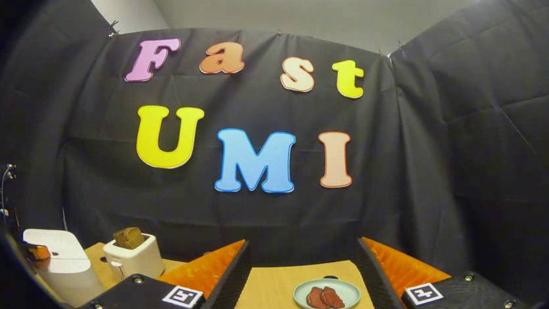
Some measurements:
**Question:** closest to cam between point x=273, y=20 and point x=419, y=95?
**Answer:** point x=419, y=95

**Question:** camera distance: point x=462, y=217 less than point x=238, y=81?
**Answer:** yes

**Question:** Depth to point x=338, y=197, please. [inches]
**Answer:** 36.8 inches

**Question:** How far away from the viewer does point x=299, y=115 sit? [inches]
**Answer:** 39.6 inches

**Question:** Can you tell how far point x=285, y=289 is from the camera? [inches]
**Answer:** 22.4 inches

